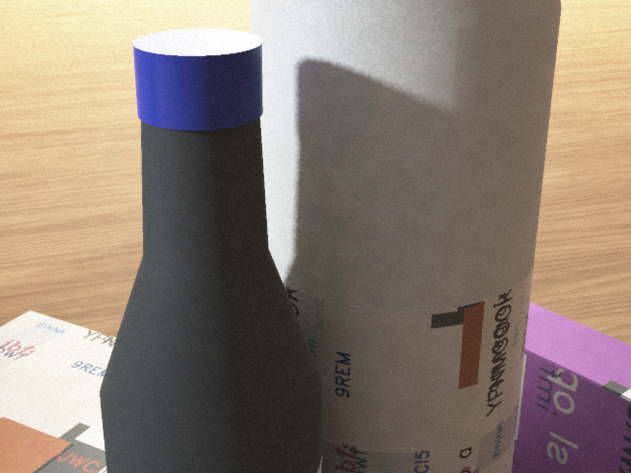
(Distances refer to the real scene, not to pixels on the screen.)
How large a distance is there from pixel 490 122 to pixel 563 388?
0.489 ft

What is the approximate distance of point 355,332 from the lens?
266 mm

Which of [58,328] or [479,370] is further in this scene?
[58,328]

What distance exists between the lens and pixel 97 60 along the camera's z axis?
4.002 ft

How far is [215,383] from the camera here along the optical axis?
0.23m

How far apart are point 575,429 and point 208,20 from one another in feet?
4.02

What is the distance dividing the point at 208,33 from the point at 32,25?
51.10 inches

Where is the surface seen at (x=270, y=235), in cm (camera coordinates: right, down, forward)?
(-1.3, 0.0, 27.6)

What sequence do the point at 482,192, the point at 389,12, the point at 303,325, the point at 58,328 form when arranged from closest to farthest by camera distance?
the point at 389,12 → the point at 482,192 → the point at 303,325 → the point at 58,328

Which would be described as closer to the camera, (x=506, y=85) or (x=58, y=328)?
(x=506, y=85)

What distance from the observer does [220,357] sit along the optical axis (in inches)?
9.04

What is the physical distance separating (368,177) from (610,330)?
0.37m

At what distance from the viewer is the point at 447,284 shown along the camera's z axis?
26.0 centimetres

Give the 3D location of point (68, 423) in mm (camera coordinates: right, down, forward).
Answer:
(-118, 89, 452)

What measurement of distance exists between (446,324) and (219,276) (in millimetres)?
71

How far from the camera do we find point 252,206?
22.9 cm

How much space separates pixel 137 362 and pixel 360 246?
66mm

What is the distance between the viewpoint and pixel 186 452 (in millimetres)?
231

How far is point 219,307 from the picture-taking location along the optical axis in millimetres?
229

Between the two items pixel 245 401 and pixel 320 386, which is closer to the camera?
pixel 245 401

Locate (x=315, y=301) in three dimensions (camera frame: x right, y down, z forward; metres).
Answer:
(0.000, 0.018, 0.269)

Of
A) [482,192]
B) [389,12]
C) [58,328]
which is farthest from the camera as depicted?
[58,328]

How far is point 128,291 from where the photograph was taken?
0.61 metres
